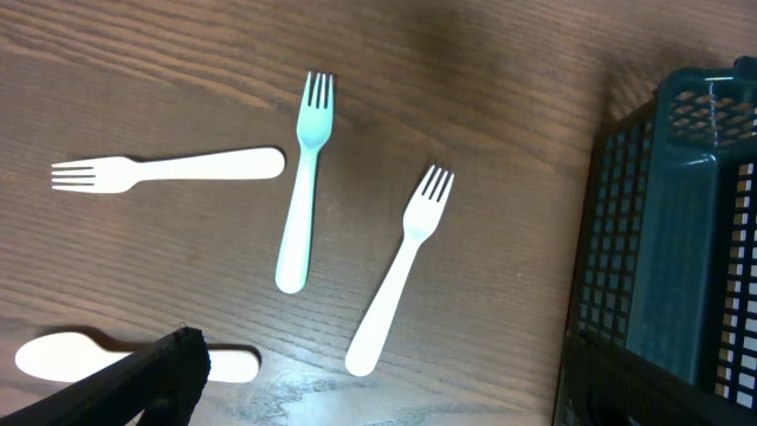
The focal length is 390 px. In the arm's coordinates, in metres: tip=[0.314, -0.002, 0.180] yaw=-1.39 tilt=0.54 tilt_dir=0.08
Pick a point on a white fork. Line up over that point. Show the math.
White fork: at (107, 175)
Spot straight below the gripper: (363, 281)
Gap right in the image ≈ -0.189 m
Gap up in the image ≈ 0.074 m
Image right, in the arm's axes = (cos(yaw), sin(yaw)) = (cos(-1.39), sin(-1.39)) = (0.180, -0.984)
Image up, in the arm's axes = (-sin(yaw), cos(yaw)) = (0.984, 0.180)
Move = gap right · image right + gap up · image up = -0.189 · (0.180, -0.984) + 0.074 · (0.984, 0.180) = (0.039, 0.199) m
New position = tip + move = (0.314, -0.002) + (0.039, 0.199) = (0.353, 0.197) m
Length of the move = √(0.039² + 0.199²) = 0.203 m
Lined up before moving (within 0.02 m)? 0.203 ≥ 0.02, so no
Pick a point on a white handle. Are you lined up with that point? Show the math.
White handle: at (363, 353)
Spot straight below the gripper: (363, 281)
Gap right in the image ≈ 0.002 m
Gap up in the image ≈ -0.052 m
Image right, in the arm's axes = (cos(yaw), sin(yaw)) = (cos(-1.39), sin(-1.39)) = (0.180, -0.984)
Image up, in the arm's axes = (-sin(yaw), cos(yaw)) = (0.984, 0.180)
Move = gap right · image right + gap up · image up = 0.002 · (0.180, -0.984) + (-0.052) · (0.984, 0.180) = (-0.051, -0.011) m
New position = tip + move = (0.314, -0.002) + (-0.051, -0.011) = (0.263, -0.013) m
Length of the move = √((-0.051)² + (-0.011)²) = 0.052 m
Lined up (within 0.02 m)? 0.052 ≥ 0.02, so no
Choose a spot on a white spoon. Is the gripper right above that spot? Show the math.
White spoon: at (62, 356)
Spot straight below the gripper: (363, 281)
Gap right in the image ≈ -0.210 m
Gap up in the image ≈ -0.054 m
Image right, in the arm's axes = (cos(yaw), sin(yaw)) = (cos(-1.39), sin(-1.39)) = (0.180, -0.984)
Image up, in the arm's axes = (-sin(yaw), cos(yaw)) = (0.984, 0.180)
Move = gap right · image right + gap up · image up = -0.210 · (0.180, -0.984) + (-0.054) · (0.984, 0.180) = (-0.091, 0.197) m
New position = tip + move = (0.314, -0.002) + (-0.091, 0.197) = (0.223, 0.195) m
Length of the move = √((-0.091)² + 0.197²) = 0.217 m
Lined up (within 0.02 m)? 0.217 ≥ 0.02, so no
